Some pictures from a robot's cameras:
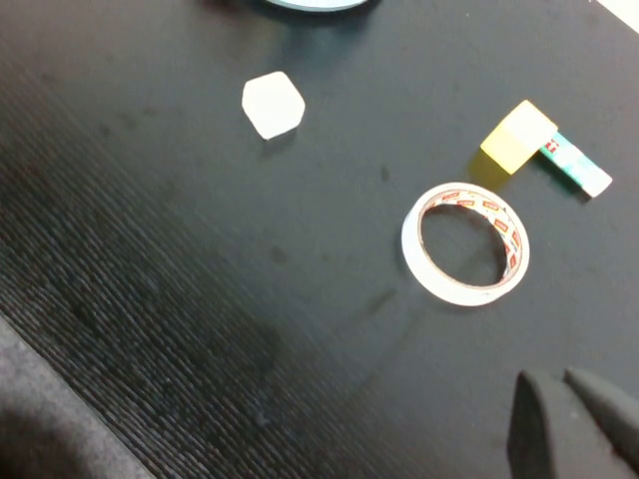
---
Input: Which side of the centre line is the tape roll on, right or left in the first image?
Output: right
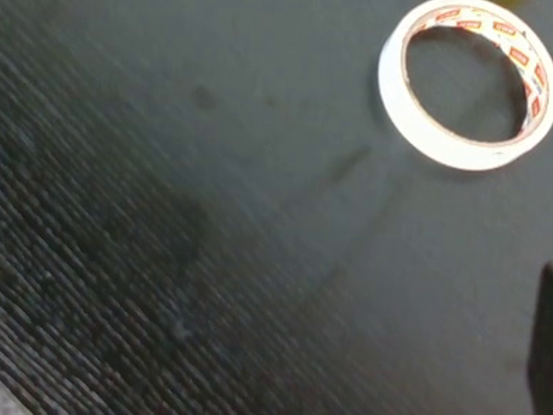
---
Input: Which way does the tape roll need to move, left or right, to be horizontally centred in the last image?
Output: left
